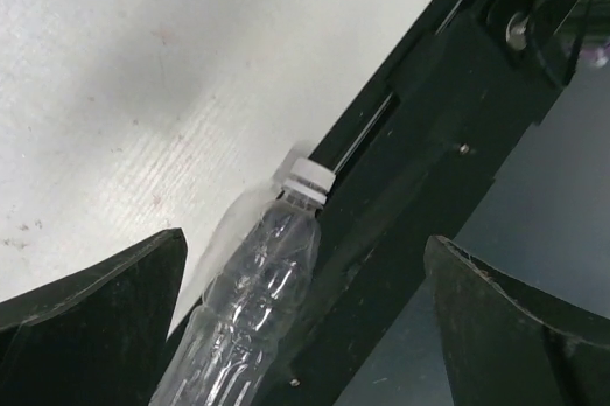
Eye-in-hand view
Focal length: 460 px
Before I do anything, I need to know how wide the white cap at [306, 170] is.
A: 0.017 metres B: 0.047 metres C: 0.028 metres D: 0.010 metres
C: 0.028 metres
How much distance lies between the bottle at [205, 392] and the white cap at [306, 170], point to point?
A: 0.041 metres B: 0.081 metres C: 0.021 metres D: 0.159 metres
D: 0.159 metres
